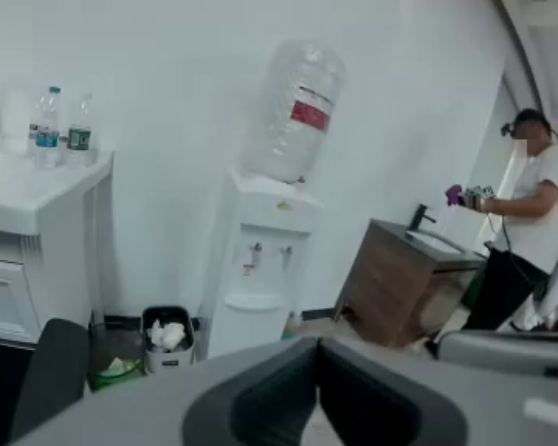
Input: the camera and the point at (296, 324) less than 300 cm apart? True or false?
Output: True.
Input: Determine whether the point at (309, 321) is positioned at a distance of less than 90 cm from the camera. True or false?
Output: False.
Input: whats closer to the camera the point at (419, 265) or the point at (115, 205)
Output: The point at (115, 205).
